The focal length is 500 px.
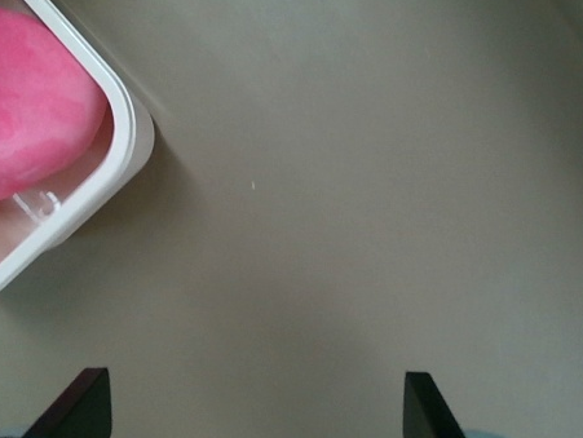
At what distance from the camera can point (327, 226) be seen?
514 mm

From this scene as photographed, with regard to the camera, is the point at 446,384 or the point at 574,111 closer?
the point at 574,111

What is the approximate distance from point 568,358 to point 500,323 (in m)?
0.079

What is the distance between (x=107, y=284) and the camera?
0.531m

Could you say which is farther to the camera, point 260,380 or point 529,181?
point 260,380

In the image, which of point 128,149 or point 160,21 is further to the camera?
point 160,21

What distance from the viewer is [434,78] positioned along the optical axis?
493 mm

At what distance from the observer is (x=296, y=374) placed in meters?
0.531

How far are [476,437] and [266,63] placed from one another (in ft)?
1.460

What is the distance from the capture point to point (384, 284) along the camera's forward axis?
1.697 feet

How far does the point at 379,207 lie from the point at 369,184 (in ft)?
0.085

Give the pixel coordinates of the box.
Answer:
(74, 225)

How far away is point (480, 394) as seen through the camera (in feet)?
1.720

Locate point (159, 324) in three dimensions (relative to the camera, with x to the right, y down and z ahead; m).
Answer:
(-0.139, 0.112, 0.533)

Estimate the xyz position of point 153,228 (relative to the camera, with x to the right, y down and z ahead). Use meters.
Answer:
(-0.144, 0.009, 0.522)

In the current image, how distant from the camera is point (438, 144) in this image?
0.499 m

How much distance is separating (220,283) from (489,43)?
36.4cm

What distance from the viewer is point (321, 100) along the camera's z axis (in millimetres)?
500
